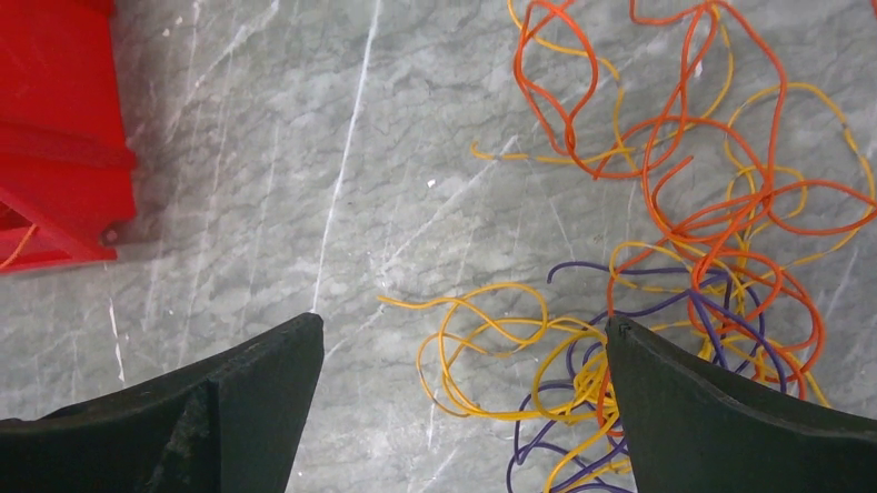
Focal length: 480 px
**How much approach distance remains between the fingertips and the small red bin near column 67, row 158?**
About 10.9 cm

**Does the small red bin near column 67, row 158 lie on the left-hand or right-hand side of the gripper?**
Left

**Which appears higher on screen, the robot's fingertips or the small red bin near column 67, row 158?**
The small red bin near column 67, row 158

